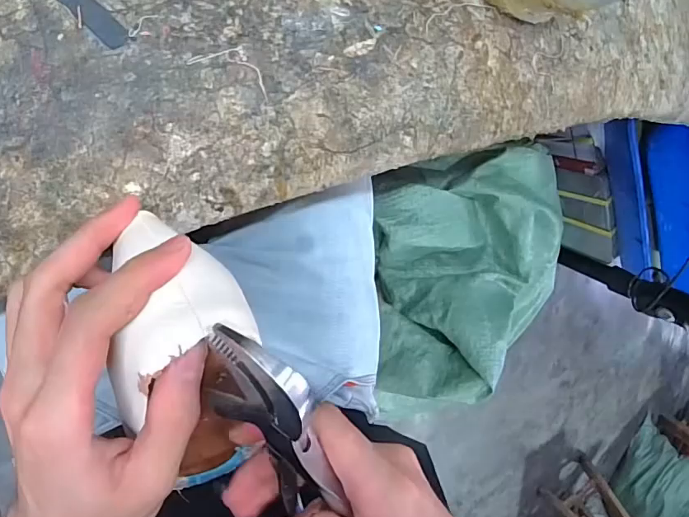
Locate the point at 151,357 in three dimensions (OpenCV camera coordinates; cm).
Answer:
(-6.9, 3.6, 17.2)

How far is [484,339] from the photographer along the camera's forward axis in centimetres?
76.8

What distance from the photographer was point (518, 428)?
1600 mm

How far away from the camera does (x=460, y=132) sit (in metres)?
0.30

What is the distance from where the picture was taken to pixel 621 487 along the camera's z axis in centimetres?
227.4

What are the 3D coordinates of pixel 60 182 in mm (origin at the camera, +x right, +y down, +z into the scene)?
(-125, -37, 201)

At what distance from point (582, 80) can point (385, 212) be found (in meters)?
0.48

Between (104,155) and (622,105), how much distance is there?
397mm

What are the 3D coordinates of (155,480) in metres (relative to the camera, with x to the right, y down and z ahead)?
(-0.070, 0.087, 0.174)

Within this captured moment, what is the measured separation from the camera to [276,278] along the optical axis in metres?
0.45

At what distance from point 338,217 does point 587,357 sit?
5.135 ft

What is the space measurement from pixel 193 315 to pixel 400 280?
706 millimetres

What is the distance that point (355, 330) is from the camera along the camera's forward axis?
1.557ft

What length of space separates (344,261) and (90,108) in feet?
0.95

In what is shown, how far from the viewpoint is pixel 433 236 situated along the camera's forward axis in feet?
2.70

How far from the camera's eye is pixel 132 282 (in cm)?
16.3

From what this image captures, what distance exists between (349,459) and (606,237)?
1.20m

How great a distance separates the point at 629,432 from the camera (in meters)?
2.16
